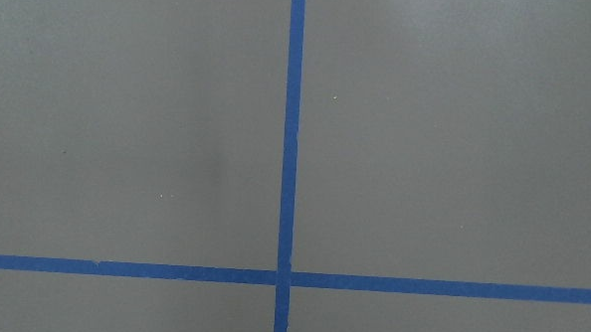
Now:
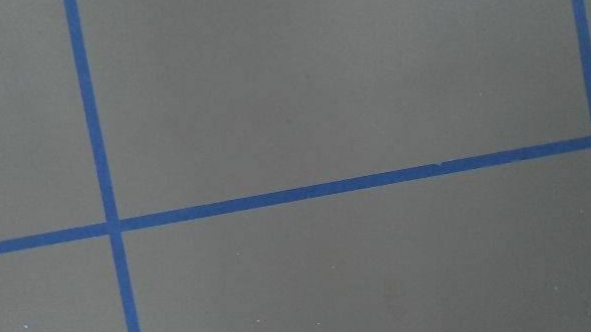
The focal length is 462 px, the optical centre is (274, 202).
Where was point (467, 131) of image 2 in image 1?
[138, 233]
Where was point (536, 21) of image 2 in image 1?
[242, 129]
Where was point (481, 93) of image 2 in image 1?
[163, 195]
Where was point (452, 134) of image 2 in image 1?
[121, 232]
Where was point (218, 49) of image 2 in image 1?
out of view
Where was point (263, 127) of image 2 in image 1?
out of view
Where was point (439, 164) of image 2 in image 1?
[99, 262]
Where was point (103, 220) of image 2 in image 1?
out of view
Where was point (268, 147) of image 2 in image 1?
out of view
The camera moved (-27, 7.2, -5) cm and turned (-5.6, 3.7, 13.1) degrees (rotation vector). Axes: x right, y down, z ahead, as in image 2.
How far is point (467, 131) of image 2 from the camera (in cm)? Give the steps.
Same point in image 1: (138, 233)
Lens distortion: small
Without the rotation = (138, 233) rotated by (5.6, -3.7, -13.1) degrees = (112, 222)
Disparity in x = 112 - 467 = -355 px
Pixels from centre = 112 - 274 = -162 px
Depth = (focal length * move right - pixels from centre * move ahead) / disparity = (462 * (-27) - (-162) * (-5)) / (-355) = (-12474 - 810) / (-355) = -13284 / (-355) = 37.4 cm
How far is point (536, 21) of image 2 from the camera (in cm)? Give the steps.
Same point in image 1: (242, 129)
Lens distortion: small
Without the rotation = (242, 129) rotated by (5.6, -3.7, -13.1) degrees = (190, 94)
Disparity in x = 190 - 536 = -346 px
Pixels from centre = 190 - 274 = -84 px
Depth = (focal length * move right - pixels from centre * move ahead) / disparity = (462 * (-27) - (-84) * (-5)) / (-346) = (-12474 - 420) / (-346) = -12894 / (-346) = 37.3 cm
